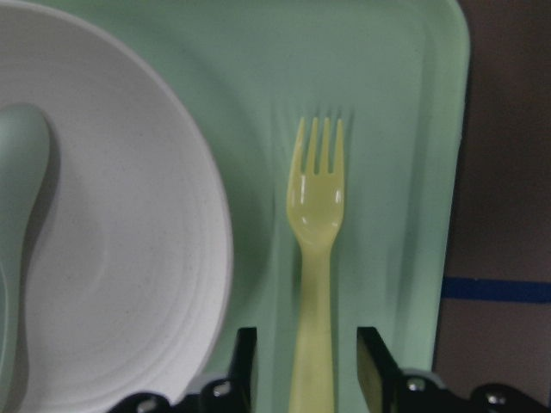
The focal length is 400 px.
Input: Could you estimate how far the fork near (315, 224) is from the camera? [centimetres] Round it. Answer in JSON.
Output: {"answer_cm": 18}
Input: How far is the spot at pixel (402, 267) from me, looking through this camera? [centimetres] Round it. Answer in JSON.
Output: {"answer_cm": 18}
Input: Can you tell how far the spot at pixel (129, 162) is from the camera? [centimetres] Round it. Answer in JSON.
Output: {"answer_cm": 18}
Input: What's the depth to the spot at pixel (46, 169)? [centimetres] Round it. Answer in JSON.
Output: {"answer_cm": 18}
